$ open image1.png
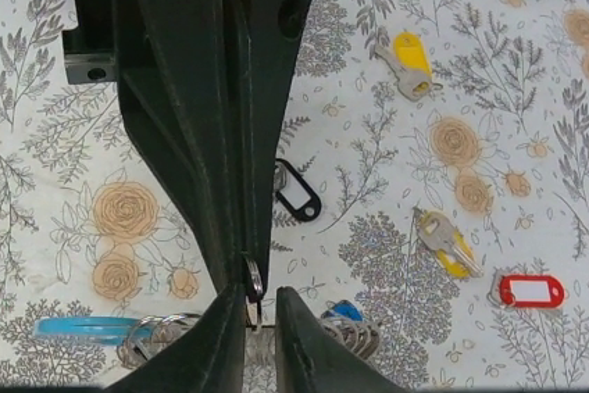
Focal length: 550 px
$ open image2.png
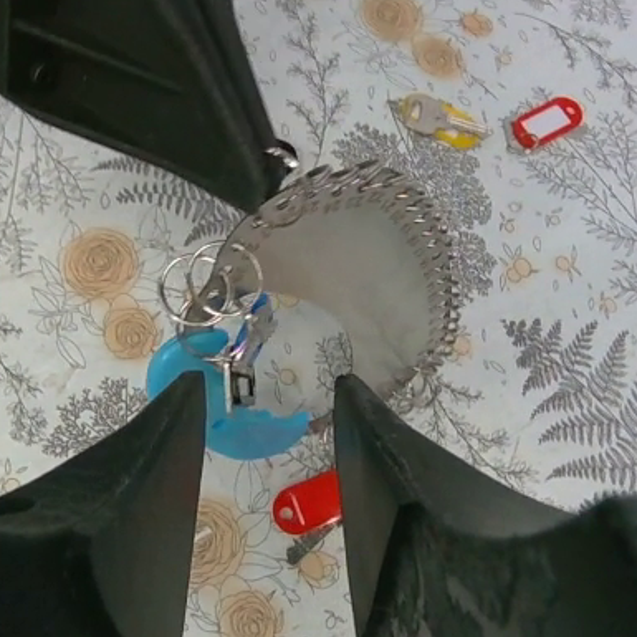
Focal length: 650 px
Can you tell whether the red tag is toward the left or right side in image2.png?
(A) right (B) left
(A) right
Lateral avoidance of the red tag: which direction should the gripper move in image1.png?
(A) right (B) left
(B) left
